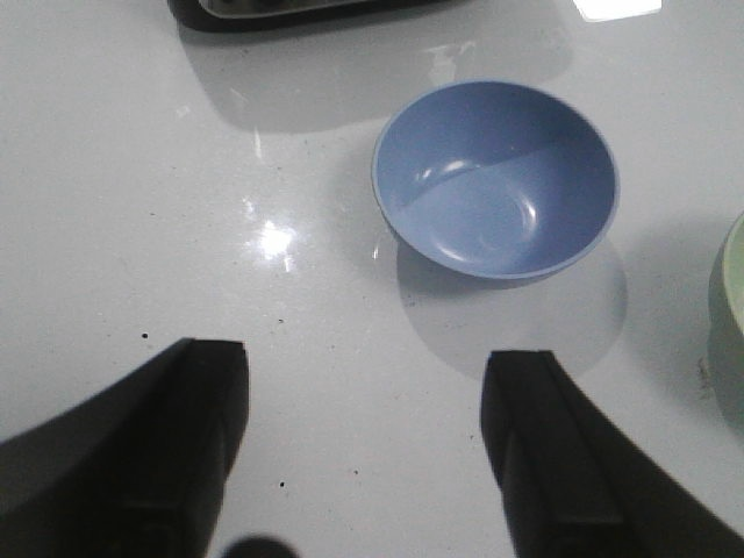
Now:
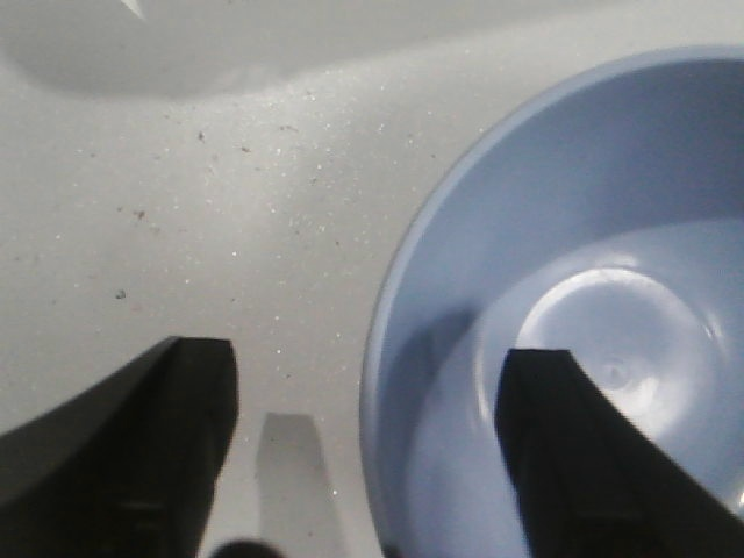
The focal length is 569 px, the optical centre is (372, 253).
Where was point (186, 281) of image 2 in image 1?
[293, 194]
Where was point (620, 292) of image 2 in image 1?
[482, 194]
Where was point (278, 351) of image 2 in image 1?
[332, 219]
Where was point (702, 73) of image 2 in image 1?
[481, 87]
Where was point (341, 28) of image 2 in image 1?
[361, 105]
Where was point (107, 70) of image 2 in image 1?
[263, 120]
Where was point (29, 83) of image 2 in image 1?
[231, 125]
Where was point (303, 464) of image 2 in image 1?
[343, 262]
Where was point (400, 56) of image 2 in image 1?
[385, 114]
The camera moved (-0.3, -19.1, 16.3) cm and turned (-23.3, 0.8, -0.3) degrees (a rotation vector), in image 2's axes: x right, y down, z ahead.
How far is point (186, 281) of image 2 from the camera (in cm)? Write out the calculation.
In image 1: (293, 194)
Lens distortion: small
Corrected for the turn = (293, 194) rotated by (23.3, -0.8, 0.3) degrees = (274, -66)
Shift in y = -66 − 281 = -347 px
Pixels from centre = -66 − 253 = -319 px
Depth = (focal length × move down − pixels from centre × move ahead) / shift = (569 × (-19.1) − (-319) × 16.3) / (-347) = (-10867.9 − (-5199.7)) / (-347) = -5668.2 / (-347) = 16.3 cm
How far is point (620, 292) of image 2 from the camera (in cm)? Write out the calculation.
In image 1: (482, 194)
Lens distortion: small
Corrected for the turn = (482, 194) rotated by (23.3, -0.8, 0.3) degrees = (489, -64)
Shift in y = -64 − 292 = -356 px
Pixels from centre = -64 − 253 = -317 px
Depth = (focal length × move down − pixels from centre × move ahead) / shift = (569 × (-19.1) − (-317) × 16.3) / (-356) = (-10867.9 − (-5167.1)) / (-356) = -5700.8 / (-356) = 16.0 cm
